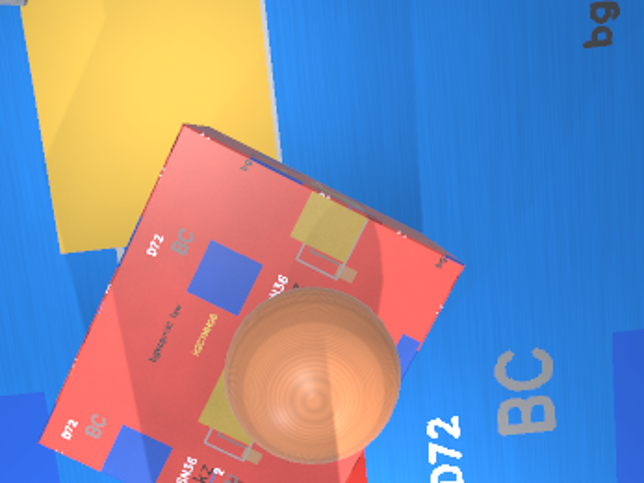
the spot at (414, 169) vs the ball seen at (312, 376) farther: the spot at (414, 169)
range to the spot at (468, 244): 39.4 cm
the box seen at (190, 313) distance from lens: 29.5 cm
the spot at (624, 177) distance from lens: 39.3 cm
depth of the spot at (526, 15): 38.3 cm
